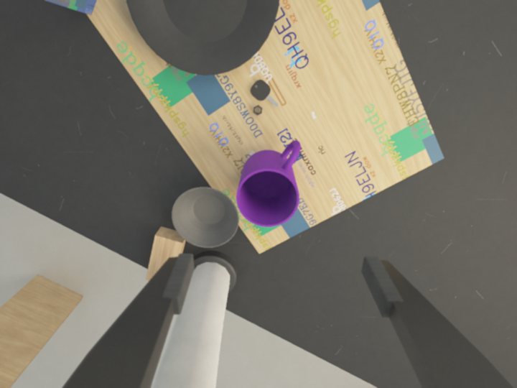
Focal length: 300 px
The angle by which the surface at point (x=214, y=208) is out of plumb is 90 degrees.
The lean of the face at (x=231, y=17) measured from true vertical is 90 degrees.
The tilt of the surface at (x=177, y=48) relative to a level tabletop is 24 degrees.
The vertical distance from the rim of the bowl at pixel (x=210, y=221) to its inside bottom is 32 mm.
